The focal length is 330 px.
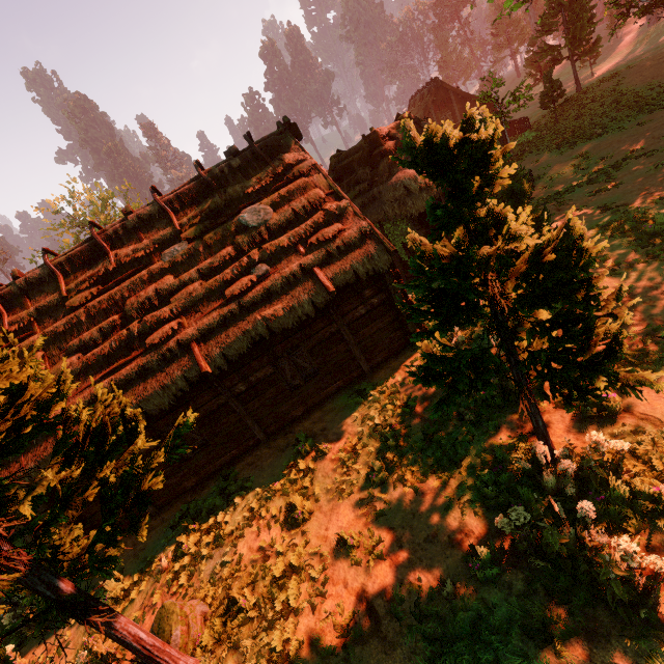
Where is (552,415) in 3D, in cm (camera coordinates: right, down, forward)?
(465, 176, 701)

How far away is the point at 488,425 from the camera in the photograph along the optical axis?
748 centimetres

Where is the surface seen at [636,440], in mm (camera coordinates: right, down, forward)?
(5356, 1907, 5840)

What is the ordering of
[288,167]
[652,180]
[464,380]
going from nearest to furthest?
[464,380] → [288,167] → [652,180]

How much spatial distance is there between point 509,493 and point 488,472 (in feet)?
1.55

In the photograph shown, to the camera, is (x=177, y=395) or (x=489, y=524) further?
(x=177, y=395)

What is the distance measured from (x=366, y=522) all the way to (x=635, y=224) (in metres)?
12.7

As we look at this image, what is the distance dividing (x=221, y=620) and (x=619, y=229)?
15698 millimetres

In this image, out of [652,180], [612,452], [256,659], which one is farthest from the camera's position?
[652,180]

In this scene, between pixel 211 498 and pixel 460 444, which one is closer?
pixel 460 444

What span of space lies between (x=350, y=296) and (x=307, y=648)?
7.85m

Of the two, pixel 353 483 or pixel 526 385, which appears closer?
pixel 526 385

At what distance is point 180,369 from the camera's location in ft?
29.5

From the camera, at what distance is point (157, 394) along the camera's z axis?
29.3 feet

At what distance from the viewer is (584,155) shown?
719 inches

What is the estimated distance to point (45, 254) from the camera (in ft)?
35.3

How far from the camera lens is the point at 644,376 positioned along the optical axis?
3742 millimetres

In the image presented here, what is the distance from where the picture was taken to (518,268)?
4.75 m

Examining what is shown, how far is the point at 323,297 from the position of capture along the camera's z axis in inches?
370

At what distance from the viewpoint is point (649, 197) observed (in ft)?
39.9

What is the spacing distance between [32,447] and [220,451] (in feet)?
15.7

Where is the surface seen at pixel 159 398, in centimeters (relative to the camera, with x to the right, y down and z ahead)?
(-468, 181, 900)

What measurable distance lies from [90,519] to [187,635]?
608cm
